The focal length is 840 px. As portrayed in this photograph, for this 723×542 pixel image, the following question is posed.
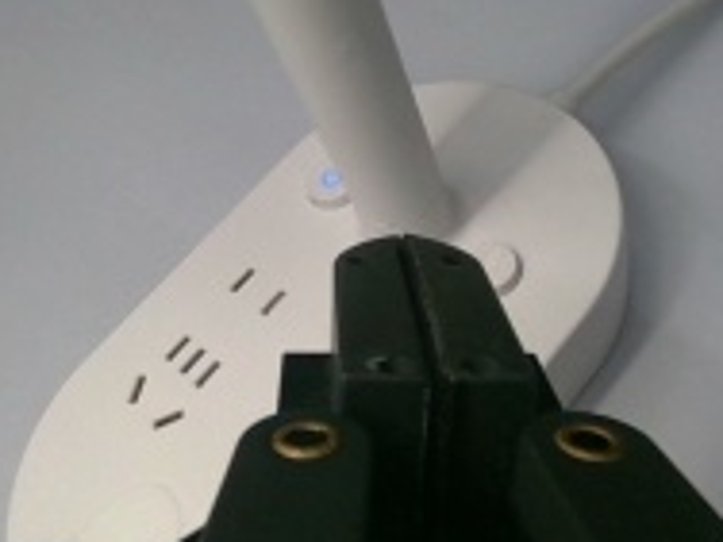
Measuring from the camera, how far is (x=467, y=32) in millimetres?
286

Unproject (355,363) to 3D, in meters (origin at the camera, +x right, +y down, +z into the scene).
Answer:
(-0.001, 0.009, 0.081)

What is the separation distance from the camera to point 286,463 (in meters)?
0.068

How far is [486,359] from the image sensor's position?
8.2 centimetres

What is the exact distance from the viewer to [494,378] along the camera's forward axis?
0.079 meters

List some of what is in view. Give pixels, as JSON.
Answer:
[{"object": "round white button", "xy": [501, 263]}, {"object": "small blue light", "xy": [328, 182]}]

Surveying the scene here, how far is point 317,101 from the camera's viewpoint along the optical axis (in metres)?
0.164

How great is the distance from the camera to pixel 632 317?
215 millimetres

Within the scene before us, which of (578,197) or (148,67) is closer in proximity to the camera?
(578,197)

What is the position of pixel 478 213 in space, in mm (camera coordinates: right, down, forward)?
(28, -14, 207)

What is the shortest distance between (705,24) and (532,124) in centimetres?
8.1

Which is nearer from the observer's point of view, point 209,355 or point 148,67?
point 209,355

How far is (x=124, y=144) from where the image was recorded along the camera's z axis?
0.310 metres

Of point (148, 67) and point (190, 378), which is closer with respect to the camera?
point (190, 378)

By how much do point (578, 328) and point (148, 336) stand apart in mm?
108

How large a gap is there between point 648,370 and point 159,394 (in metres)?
0.119

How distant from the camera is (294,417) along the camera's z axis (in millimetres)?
74
